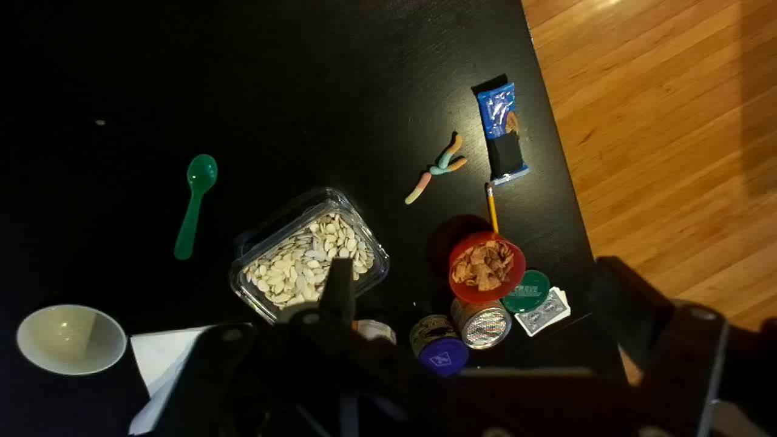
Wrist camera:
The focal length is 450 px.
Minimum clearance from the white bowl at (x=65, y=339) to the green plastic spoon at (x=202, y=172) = 4 inches
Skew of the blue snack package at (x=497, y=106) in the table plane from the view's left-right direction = 74°
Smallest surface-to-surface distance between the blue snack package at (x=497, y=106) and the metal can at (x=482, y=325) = 7 inches
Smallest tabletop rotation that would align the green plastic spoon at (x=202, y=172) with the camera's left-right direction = 64°
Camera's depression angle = 59°
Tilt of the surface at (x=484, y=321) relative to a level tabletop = 3°
